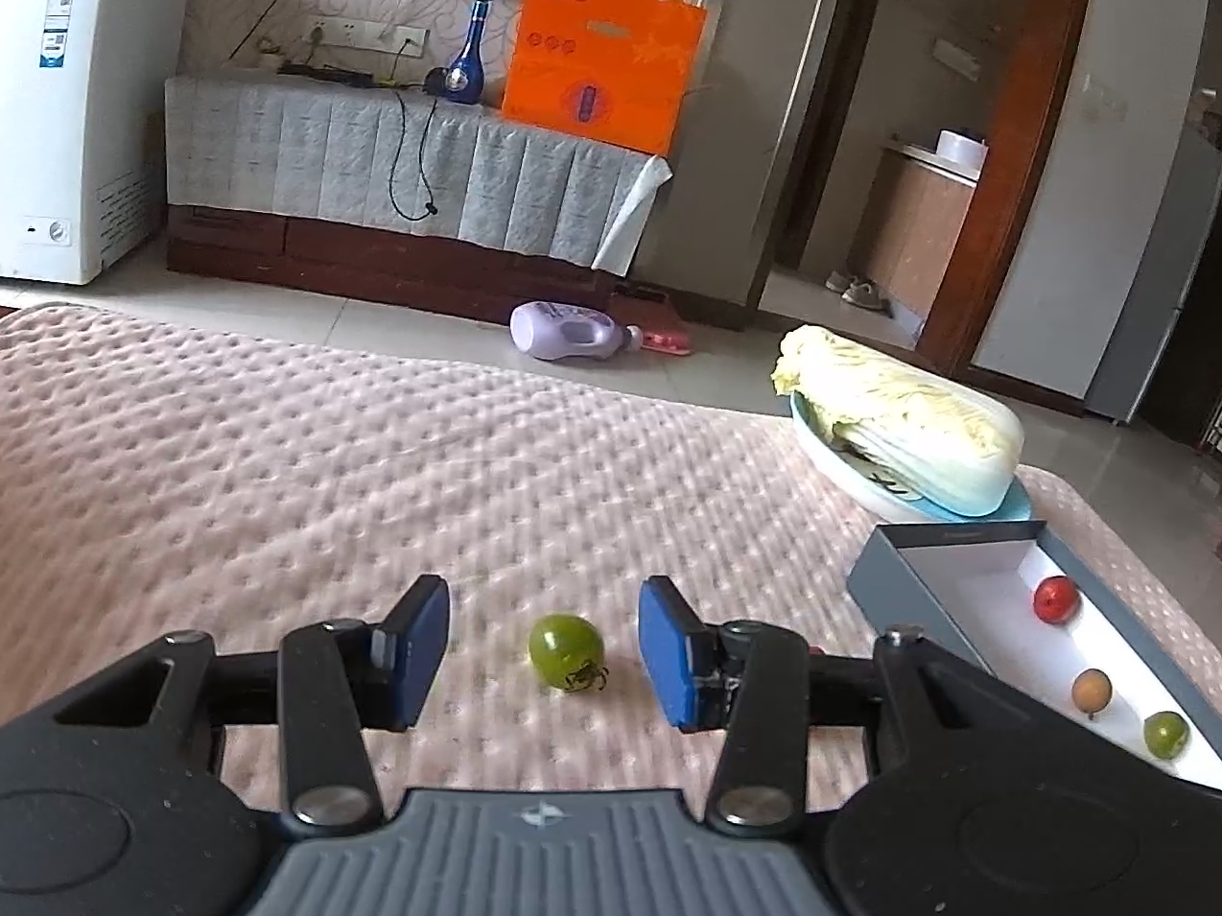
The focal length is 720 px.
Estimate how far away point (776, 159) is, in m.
2.021
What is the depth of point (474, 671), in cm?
26.6
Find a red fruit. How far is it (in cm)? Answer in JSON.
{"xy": [1055, 600], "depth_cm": 35.5}
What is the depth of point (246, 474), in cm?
33.4
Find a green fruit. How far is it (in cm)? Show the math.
Pixel: (565, 647)
Endpoints: (563, 614), (568, 692)
Size in pixels = √((568 - 563)² + (692 - 614)²) = 78 px
True size ≈ 3.0 cm
Distance from the camera = focal length × true size / size in pixels = 720 × 3.0 / 78 = 27.7 cm
